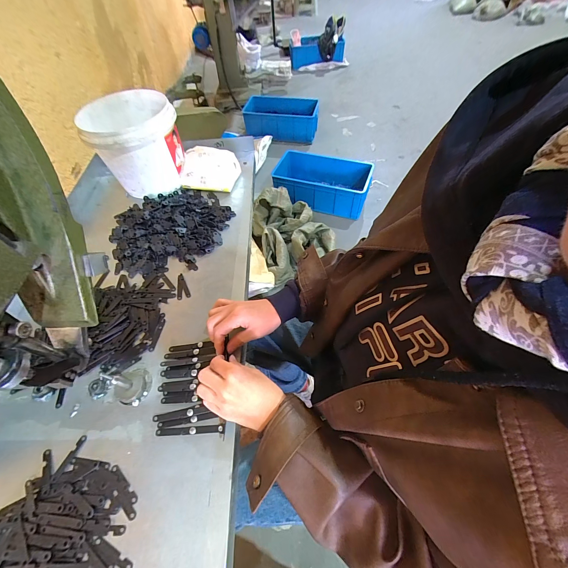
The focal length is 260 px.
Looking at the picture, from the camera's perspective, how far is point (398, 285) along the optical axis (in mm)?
246

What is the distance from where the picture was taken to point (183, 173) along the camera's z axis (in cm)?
60.3

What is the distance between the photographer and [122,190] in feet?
2.085

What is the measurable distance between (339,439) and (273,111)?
2.447 metres

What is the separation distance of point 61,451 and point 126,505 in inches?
4.55

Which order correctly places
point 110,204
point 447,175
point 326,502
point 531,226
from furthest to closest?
point 110,204 → point 326,502 → point 447,175 → point 531,226

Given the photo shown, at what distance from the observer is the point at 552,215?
123 millimetres

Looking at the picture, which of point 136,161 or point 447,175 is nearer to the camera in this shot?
point 447,175

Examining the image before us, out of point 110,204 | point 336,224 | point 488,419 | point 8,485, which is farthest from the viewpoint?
point 336,224

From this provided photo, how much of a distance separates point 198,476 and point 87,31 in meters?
2.407

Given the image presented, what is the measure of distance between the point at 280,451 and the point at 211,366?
0.423ft

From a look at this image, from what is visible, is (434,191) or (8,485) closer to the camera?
(434,191)

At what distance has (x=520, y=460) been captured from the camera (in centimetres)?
12.7

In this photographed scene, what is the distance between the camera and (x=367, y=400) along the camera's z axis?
22.4cm

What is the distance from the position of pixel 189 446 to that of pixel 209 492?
0.056 m

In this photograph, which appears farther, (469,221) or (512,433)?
(469,221)

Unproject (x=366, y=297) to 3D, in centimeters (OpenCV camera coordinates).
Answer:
(8.7, 1.5, 27.7)

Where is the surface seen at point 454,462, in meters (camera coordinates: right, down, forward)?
(0.110, 0.115, 0.169)

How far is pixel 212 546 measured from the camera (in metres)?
0.283

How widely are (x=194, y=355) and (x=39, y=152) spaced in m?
0.287

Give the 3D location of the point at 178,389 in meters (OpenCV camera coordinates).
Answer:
(-0.149, 0.149, 0.369)

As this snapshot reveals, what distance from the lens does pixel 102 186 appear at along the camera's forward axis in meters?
0.656

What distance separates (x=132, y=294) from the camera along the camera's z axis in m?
0.458
